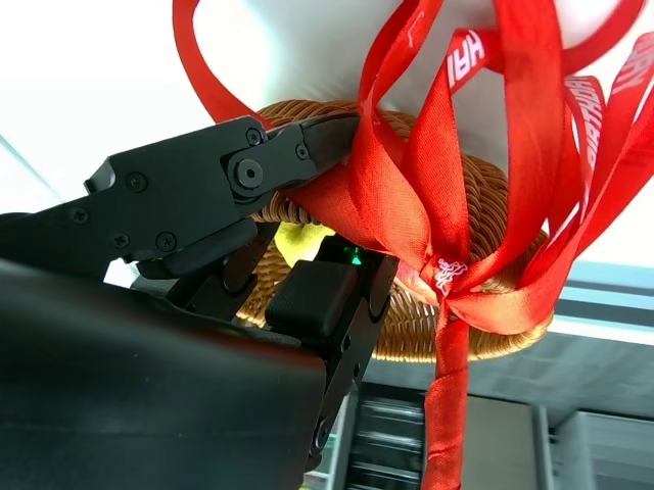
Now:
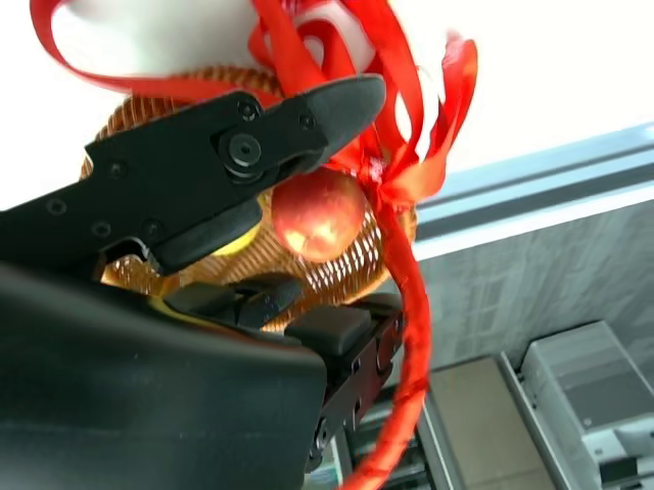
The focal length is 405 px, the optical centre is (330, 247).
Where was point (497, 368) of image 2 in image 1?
[530, 418]
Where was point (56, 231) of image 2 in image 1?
on the gripper
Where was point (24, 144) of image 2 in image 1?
[122, 103]
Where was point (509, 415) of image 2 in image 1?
[524, 470]
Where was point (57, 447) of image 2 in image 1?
on the gripper
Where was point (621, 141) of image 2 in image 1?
out of view
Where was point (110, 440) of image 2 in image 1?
on the gripper
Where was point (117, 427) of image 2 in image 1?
on the gripper
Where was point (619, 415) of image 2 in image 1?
out of view
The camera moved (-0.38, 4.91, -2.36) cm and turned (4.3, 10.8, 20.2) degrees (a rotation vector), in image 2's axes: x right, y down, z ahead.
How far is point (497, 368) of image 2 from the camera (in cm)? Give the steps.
Match in image 1: (530, 418)
Lens distortion: small
Corrected for the turn = (530, 418) rotated by (-4.3, -10.8, -20.2) degrees = (495, 375)
Shift in y = 375 - 368 = 7 px, too small to triangulate
Estimated depth ≈ 320.6 cm
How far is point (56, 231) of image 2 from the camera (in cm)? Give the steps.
Match in image 1: it moves with the camera, so can't triangulate
Estimated depth ≈ 6.7 cm
